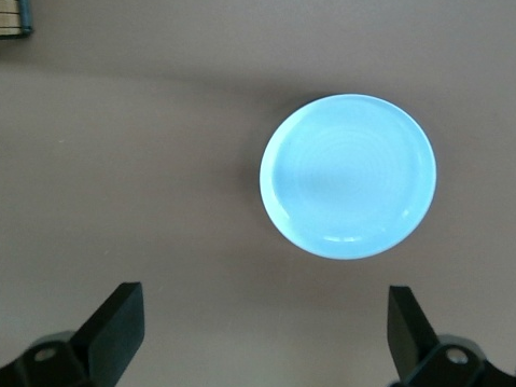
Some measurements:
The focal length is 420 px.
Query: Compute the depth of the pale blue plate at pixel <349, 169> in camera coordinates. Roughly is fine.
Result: About 45 cm.
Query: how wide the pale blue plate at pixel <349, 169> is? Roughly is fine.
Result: About 19 cm.
